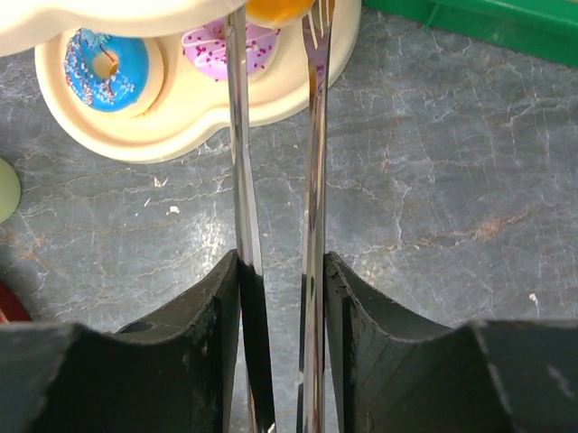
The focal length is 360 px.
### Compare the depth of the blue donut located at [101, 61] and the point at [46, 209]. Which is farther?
point at [46, 209]

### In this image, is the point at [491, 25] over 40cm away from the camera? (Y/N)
N

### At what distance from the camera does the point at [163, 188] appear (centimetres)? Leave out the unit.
27.6

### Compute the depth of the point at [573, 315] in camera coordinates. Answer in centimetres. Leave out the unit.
23.9

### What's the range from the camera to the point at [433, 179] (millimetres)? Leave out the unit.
249

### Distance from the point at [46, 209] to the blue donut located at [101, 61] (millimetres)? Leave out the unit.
132

